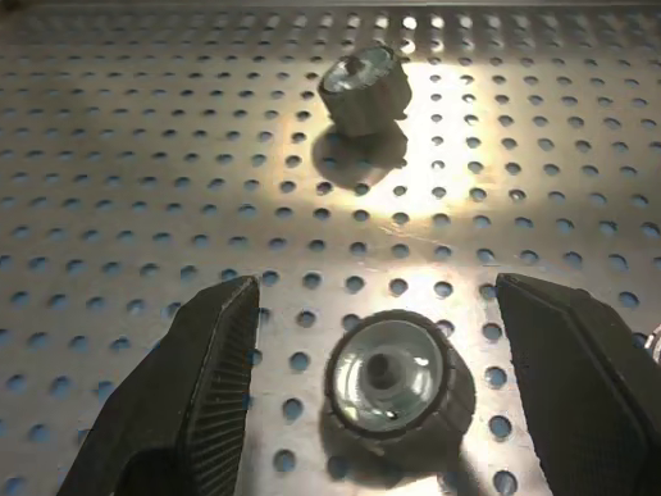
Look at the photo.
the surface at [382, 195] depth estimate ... 8.1 inches
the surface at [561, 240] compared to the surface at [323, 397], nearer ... the surface at [323, 397]
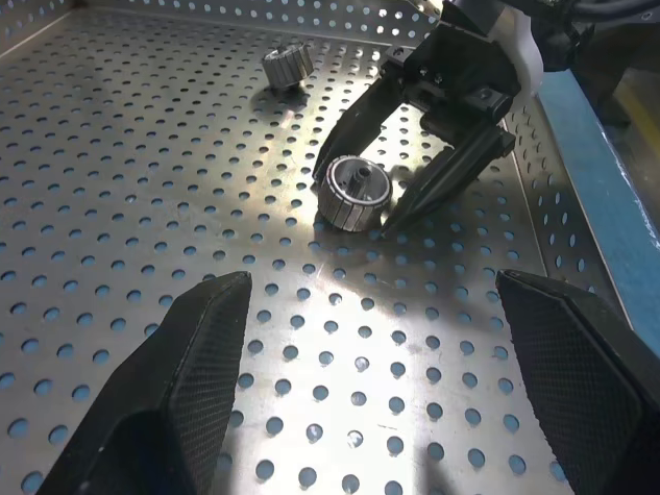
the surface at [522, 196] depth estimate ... 9.8 inches
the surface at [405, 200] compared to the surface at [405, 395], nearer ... the surface at [405, 395]
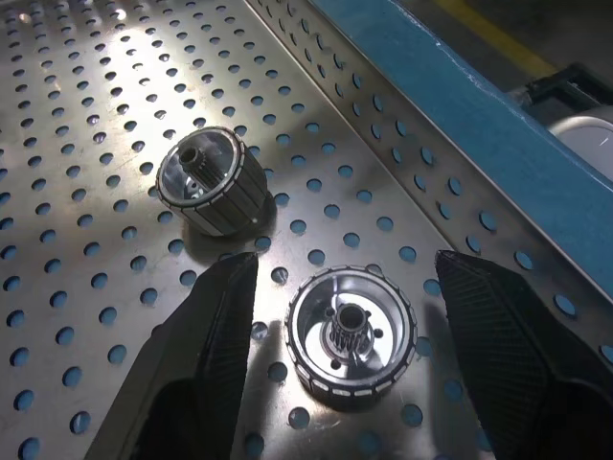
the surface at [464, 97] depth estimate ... 6.2 inches
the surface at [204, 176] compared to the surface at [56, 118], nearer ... the surface at [204, 176]
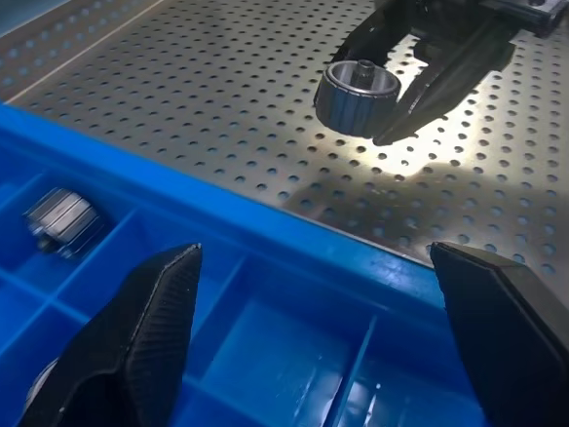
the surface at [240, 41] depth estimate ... 14.1 inches
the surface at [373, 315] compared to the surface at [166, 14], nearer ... the surface at [373, 315]
